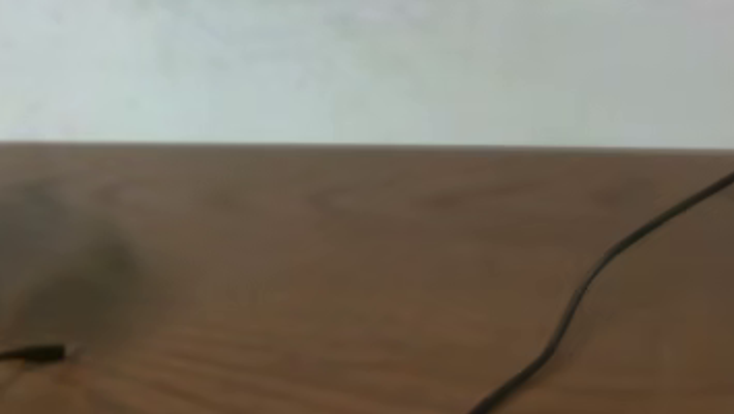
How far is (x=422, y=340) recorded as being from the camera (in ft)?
1.29

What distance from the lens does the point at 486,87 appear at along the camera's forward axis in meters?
0.59

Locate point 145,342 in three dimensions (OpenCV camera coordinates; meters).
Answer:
(-0.141, 0.087, 0.434)

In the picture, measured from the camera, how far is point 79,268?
0.53 metres

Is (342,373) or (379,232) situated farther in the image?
(379,232)

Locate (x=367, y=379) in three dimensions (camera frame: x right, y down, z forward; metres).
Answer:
(0.000, 0.097, 0.371)

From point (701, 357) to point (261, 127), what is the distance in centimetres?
45.8

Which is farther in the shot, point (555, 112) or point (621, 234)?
point (555, 112)

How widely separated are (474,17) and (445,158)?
0.12 meters

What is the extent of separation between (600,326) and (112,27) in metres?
0.52

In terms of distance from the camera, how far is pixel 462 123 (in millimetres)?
615

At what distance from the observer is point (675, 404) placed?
0.32m

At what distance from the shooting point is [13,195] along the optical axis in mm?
671

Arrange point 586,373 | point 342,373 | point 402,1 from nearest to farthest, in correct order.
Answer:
point 586,373 → point 342,373 → point 402,1

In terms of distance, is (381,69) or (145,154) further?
(145,154)

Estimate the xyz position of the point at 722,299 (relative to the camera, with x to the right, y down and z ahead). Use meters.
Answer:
(0.213, 0.055, 0.383)

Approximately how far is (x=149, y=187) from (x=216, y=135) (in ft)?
0.29

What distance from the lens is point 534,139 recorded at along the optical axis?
0.60 meters

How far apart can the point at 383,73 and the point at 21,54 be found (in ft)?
1.21

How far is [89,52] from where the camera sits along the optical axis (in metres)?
0.68

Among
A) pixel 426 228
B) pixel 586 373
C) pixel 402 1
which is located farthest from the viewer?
pixel 402 1

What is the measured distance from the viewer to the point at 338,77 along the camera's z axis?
2.044 ft

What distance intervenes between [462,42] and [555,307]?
0.883 ft
